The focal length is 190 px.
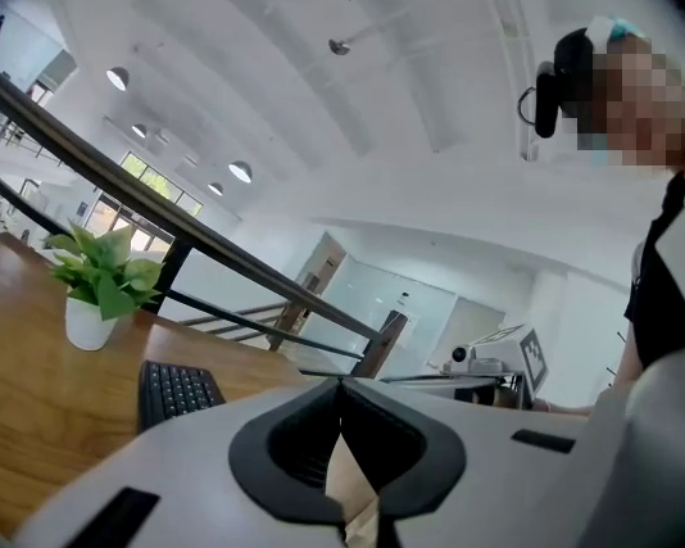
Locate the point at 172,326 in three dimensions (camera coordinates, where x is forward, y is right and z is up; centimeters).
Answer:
(41.9, -47.0, -14.1)

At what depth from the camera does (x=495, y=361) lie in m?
0.142

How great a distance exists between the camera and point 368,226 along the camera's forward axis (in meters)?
2.607

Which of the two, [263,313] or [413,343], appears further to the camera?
[413,343]

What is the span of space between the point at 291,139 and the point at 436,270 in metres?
3.924

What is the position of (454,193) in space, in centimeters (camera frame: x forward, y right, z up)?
(194.5, 126.7, 92.4)

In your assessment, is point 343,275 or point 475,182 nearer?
point 475,182

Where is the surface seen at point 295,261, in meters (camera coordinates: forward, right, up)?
(3.704, -0.911, 0.255)

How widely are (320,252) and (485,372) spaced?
4.016 meters

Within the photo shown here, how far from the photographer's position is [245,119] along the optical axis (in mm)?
3244

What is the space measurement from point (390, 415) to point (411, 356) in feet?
11.913

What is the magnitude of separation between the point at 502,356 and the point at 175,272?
0.738 m

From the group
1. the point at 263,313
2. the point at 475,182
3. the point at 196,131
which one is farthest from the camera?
the point at 196,131

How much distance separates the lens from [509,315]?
2618mm

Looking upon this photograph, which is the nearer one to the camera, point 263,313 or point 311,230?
point 263,313

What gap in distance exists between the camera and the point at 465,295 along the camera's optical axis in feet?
10.119

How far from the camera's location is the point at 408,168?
8.255 feet

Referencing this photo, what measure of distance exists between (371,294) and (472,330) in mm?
2102

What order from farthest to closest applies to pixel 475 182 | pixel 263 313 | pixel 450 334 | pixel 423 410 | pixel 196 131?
pixel 196 131, pixel 450 334, pixel 263 313, pixel 475 182, pixel 423 410

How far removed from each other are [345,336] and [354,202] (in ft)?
7.979

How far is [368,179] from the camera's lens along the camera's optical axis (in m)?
2.892

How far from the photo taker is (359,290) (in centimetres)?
431.9

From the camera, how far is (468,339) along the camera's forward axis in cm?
286.3
